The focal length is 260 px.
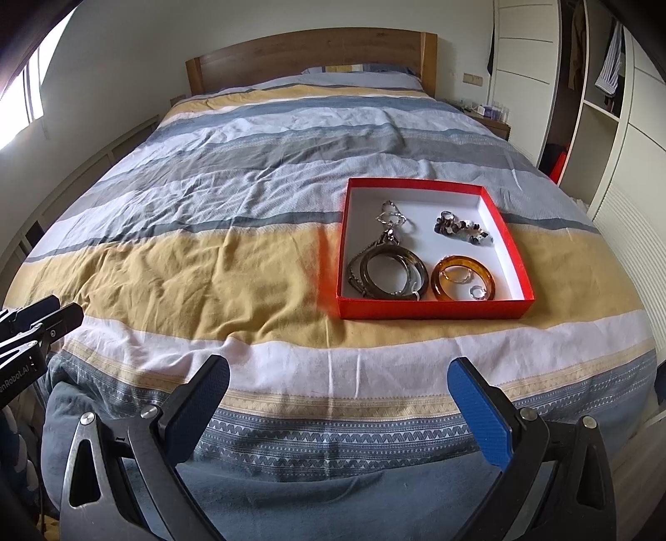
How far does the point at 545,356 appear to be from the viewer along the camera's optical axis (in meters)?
0.184

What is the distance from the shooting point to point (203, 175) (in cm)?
46.6

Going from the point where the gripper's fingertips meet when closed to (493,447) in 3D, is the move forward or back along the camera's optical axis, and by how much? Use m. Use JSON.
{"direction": "back", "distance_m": 0.071}

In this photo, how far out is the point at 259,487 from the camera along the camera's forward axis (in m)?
0.140

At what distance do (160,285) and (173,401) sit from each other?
0.268m

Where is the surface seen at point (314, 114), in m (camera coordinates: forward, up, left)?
(0.765, 0.600, 0.085)

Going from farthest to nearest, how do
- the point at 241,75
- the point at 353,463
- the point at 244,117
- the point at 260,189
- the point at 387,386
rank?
the point at 241,75 → the point at 244,117 → the point at 260,189 → the point at 387,386 → the point at 353,463

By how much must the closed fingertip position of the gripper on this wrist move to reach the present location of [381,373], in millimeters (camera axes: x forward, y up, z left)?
(65, -35, -33)

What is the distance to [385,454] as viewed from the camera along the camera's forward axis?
160 millimetres

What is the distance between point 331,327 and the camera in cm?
23.7

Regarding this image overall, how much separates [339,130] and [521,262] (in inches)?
22.36

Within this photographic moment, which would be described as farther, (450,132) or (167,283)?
(450,132)

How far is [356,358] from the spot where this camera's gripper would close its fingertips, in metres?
0.077

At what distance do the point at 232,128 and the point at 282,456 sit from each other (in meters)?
0.965

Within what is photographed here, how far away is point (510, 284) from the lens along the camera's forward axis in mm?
255

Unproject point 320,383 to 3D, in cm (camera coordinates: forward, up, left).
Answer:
(18.9, -7.7, 1.4)

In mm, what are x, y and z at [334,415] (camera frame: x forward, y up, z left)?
(179, -101, 4)

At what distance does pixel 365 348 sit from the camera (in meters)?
0.210

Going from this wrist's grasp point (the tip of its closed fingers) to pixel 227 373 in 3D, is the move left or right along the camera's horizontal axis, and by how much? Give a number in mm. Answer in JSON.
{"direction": "left", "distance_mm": 49}

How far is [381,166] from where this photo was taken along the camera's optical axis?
425 millimetres

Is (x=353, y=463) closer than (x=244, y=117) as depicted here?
Yes

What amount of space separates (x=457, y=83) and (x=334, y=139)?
1.694 meters

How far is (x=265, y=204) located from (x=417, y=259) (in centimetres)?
24.2

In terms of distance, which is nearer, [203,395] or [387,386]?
[203,395]

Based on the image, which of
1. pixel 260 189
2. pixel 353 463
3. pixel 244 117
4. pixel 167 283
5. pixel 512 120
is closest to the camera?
pixel 353 463

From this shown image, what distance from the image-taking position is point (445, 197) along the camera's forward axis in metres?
0.345

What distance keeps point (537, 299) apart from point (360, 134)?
53.2 cm
